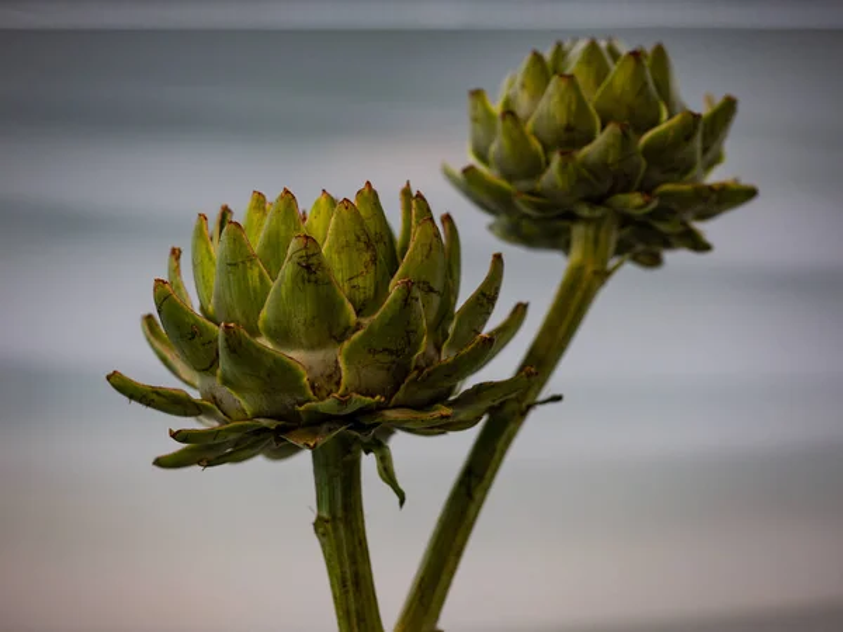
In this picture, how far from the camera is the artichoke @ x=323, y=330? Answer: 426 mm from the camera.
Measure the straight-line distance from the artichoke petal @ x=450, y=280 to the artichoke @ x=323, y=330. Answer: ~47 mm
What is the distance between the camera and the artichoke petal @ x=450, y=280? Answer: Close to 454 mm.
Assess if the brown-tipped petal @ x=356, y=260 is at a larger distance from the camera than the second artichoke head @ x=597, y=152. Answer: No
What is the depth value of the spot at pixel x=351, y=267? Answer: 431 mm from the camera.
